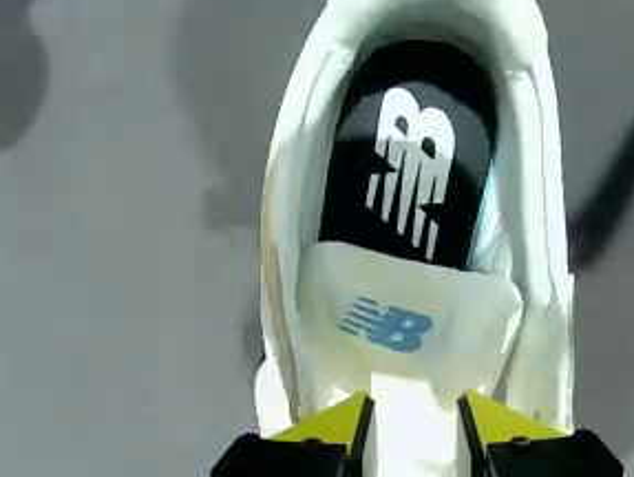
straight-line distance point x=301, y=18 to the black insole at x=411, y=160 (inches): 3.7
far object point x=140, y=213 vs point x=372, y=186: point x=140, y=213
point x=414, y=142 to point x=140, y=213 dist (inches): 5.5
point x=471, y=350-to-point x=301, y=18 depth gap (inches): 3.4
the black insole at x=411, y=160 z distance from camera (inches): 6.4
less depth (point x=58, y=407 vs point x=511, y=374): point x=511, y=374
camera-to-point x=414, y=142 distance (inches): 6.3
